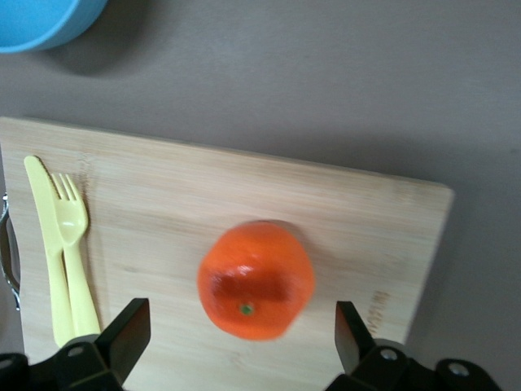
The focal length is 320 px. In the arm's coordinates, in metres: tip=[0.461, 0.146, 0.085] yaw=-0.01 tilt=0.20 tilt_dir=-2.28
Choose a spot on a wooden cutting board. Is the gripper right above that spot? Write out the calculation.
Wooden cutting board: pixel (161, 199)
Spot straight below the gripper: (250, 295)
Offset right in the picture ≈ -0.074 m
Offset up in the picture ≈ 0.044 m
Picture right, in the arm's axes = (cos(yaw), sin(yaw)) = (cos(-0.01), sin(-0.01)) = (1.000, -0.010)
Picture up, in the arm's axes = (-sin(yaw), cos(yaw)) = (0.010, 1.000)
Move = offset right × picture right + offset up × picture up = -0.074 × (1.000, -0.010) + 0.044 × (0.010, 1.000) = (-0.074, 0.045) m
Goal = tip + move = (0.461, 0.146) + (-0.074, 0.045) = (0.387, 0.191) m
Length of the move = √((-0.074)² + 0.045²) = 0.087 m
Lined up (within 0.02 m)? 0.087 ≥ 0.02, so no
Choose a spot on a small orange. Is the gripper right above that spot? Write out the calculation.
Small orange: pixel (256, 278)
Spot straight below the gripper: (250, 295)
Offset right in the picture ≈ 0.003 m
Offset up in the picture ≈ 0.010 m
Picture right, in the arm's axes = (cos(yaw), sin(yaw)) = (cos(-0.01), sin(-0.01)) = (1.000, -0.010)
Picture up, in the arm's axes = (-sin(yaw), cos(yaw)) = (0.010, 1.000)
Move = offset right × picture right + offset up × picture up = 0.003 × (1.000, -0.010) + 0.010 × (0.010, 1.000) = (0.003, 0.010) m
Goal = tip + move = (0.461, 0.146) + (0.003, 0.010) = (0.464, 0.156) m
Length of the move = √(0.003² + 0.010²) = 0.010 m
Lined up (within 0.02 m)? 0.010 < 0.02, so yes
